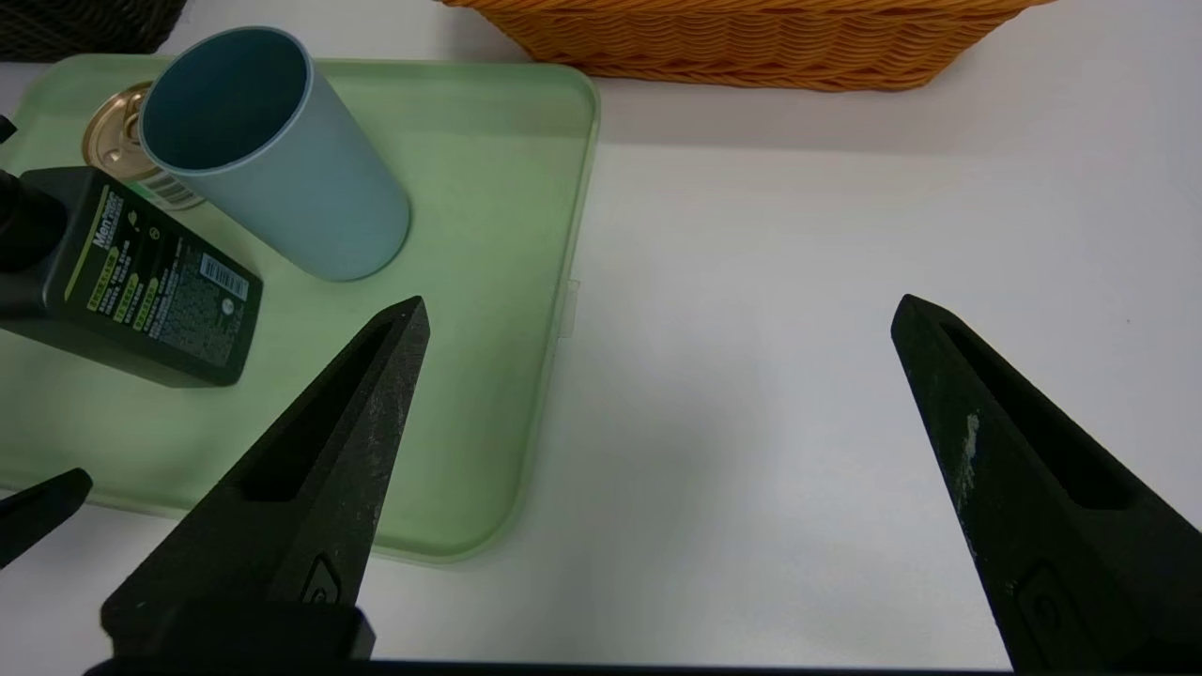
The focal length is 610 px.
Query: Would the bottle seen at (123, 289) have a smaller row number than the tin can seen at (115, 153) in an image array where row 0 is the top?
Result: no
Query: Where should a highlight box go to cover the tin can seen at (115, 153), right or left?
Result: left
Query: A caption banner slides in from one edge of the photo. From which edge, top or bottom, must it come to cover the bottle seen at (123, 289) before the cup seen at (315, 161)?
Result: bottom
Query: Turn this picture through a half turn: is the cup seen at (315, 161) then on the left or right of it?
Result: right
